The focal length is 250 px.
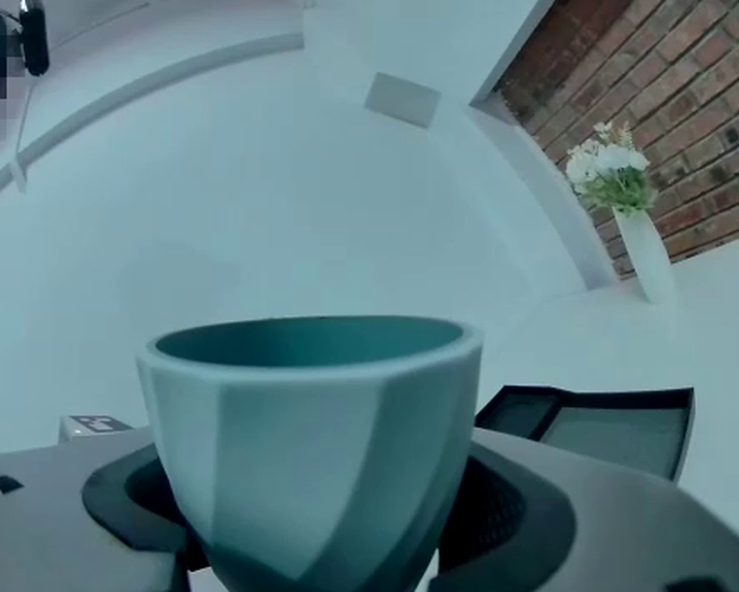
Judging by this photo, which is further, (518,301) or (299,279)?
(518,301)

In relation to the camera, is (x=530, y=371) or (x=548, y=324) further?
(x=548, y=324)

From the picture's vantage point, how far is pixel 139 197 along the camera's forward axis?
47.8 cm

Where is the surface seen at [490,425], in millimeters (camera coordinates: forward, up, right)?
(376, -205, 199)

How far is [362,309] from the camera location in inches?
23.38

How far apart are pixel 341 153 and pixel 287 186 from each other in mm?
201

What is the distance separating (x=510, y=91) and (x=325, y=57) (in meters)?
0.67

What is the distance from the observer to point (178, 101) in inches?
22.38

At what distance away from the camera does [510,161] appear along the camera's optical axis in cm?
64.6

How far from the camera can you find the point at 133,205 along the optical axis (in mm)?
468

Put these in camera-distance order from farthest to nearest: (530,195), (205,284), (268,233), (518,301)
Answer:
(518,301) > (530,195) > (268,233) > (205,284)

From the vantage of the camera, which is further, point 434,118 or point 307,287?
point 434,118

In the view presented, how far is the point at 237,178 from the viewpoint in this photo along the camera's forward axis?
572mm

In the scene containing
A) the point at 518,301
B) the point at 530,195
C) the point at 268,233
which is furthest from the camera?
the point at 518,301

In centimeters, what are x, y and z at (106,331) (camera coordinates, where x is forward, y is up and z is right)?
(39.5, -9.0, -60.5)

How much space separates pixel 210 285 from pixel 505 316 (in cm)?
78.4

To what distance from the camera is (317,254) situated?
59.1cm

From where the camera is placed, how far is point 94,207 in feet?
1.40

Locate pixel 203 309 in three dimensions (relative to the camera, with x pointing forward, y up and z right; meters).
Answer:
(0.486, -0.032, -0.367)

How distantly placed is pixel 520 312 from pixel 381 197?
53.0 centimetres

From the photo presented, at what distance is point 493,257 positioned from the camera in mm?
742

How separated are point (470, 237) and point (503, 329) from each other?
0.28 metres

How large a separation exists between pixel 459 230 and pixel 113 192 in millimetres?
1016
